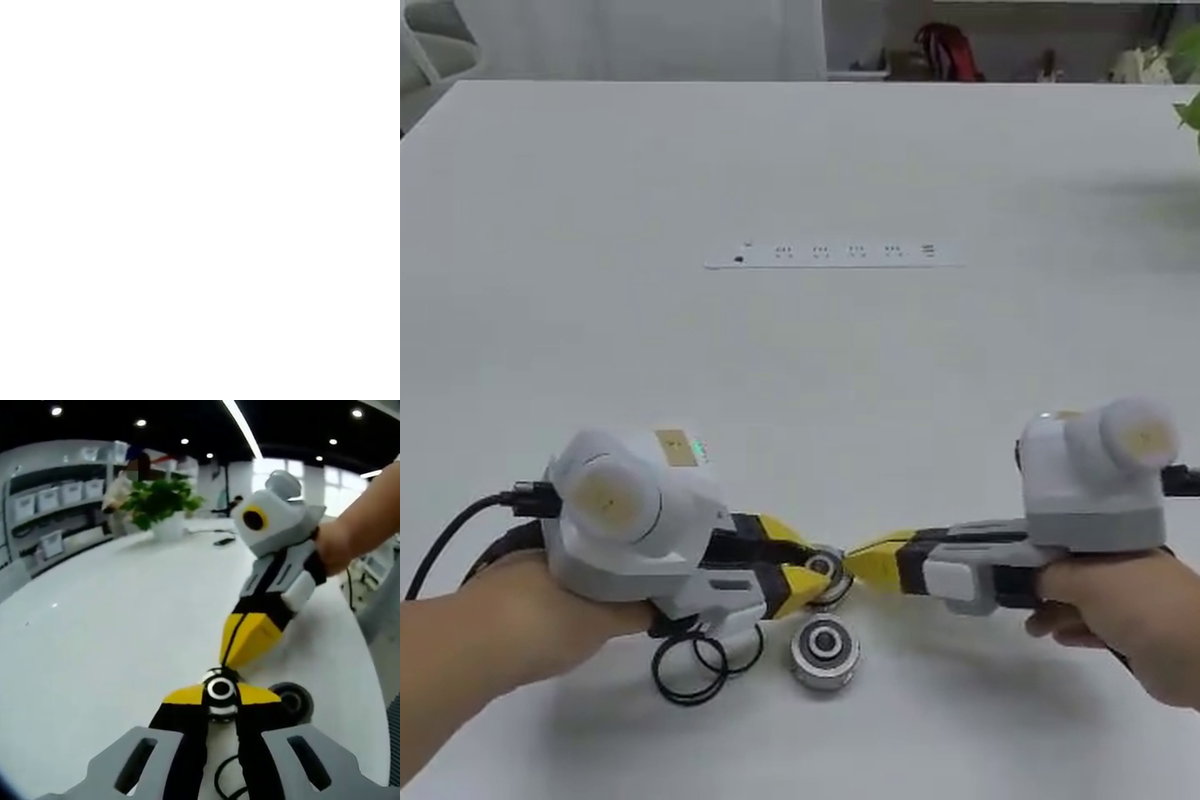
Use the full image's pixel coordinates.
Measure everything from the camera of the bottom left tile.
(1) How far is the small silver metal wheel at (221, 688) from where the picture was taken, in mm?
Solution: 119 mm
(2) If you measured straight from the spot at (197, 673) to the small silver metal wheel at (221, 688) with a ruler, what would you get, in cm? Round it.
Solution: 4 cm
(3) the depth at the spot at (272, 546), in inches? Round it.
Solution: 7 in
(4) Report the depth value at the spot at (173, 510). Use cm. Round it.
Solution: 64 cm
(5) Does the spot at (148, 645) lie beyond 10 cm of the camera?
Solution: yes
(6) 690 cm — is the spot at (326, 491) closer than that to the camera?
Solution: yes
